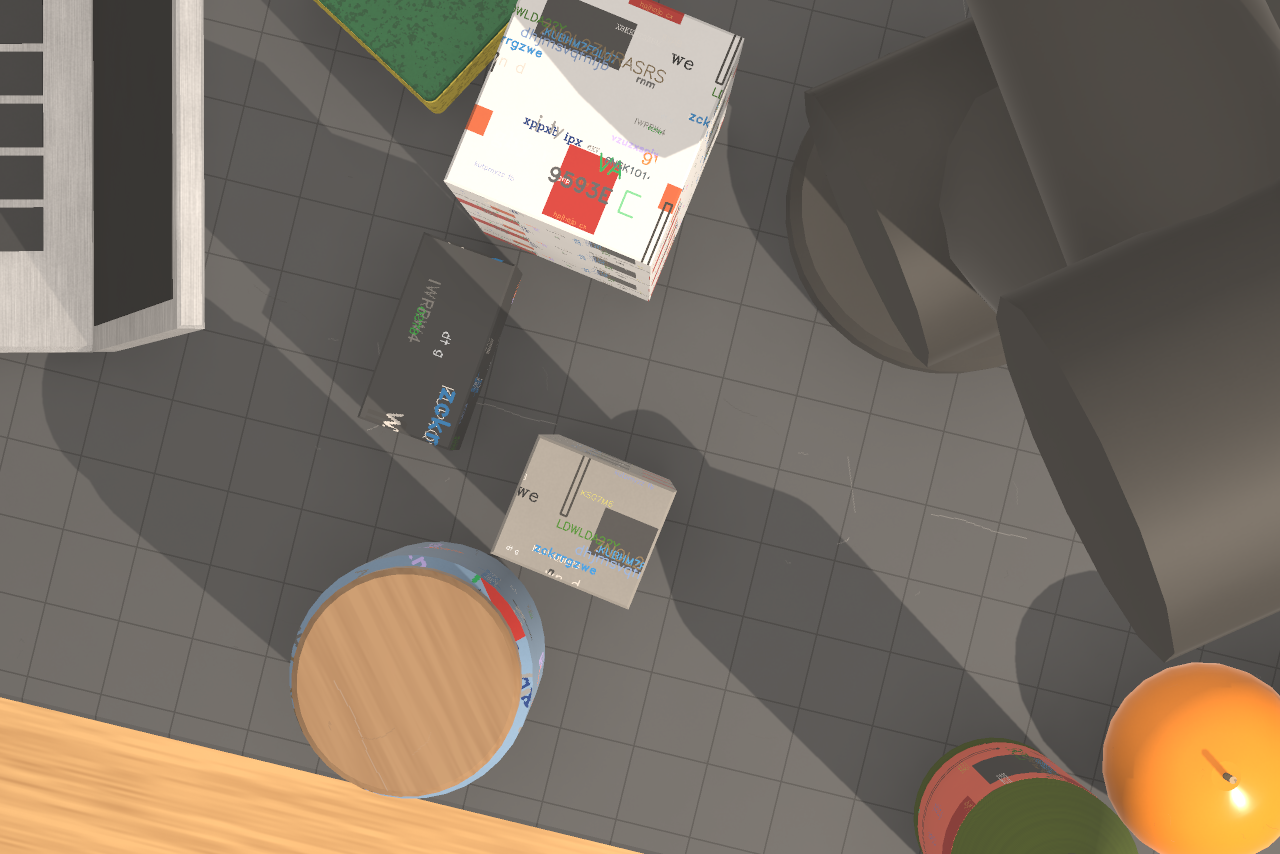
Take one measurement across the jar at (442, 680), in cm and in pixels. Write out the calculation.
Real size ≈ 7.9 cm
Endpoints: (308, 613), (524, 721)
Size in pixels = √((524 - 308)² + (721 - 613)²) = 241 px
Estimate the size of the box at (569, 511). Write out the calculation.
Real size ≈ 4.4 cm
Endpoints: (516, 490), (653, 546)
Size in pixels = √((653 - 516)² + (546 - 490)²) = 148 px
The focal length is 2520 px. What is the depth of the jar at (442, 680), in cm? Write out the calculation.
Depth = focal length · real size / size in pixels = 2520 · 7.9 / 241 = 82.6 cm
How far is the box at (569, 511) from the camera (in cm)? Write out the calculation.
Depth = focal length · real size / size in pixels = 2520 · 4.4 / 148 = 74.9 cm
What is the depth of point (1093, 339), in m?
0.54
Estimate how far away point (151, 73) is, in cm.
77.4
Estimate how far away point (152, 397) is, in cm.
93.5
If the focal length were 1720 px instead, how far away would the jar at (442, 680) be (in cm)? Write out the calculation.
Depth = focal length · real size / size in pixels = 1720 · 7.9 / 241 = 56.4 cm
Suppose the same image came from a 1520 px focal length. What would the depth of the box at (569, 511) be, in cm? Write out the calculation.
Depth = focal length · real size / size in pixels = 1520 · 4.4 / 148 = 45.2 cm
